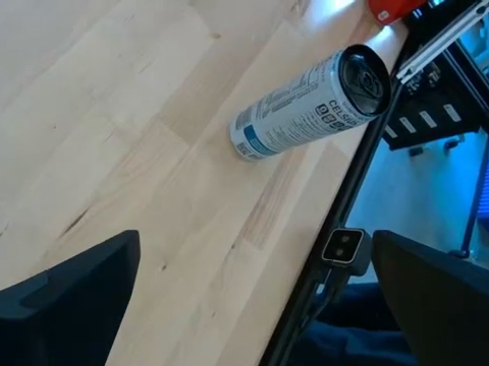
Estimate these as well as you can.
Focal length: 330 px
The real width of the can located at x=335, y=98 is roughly 52mm.
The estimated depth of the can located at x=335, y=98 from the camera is 230mm.
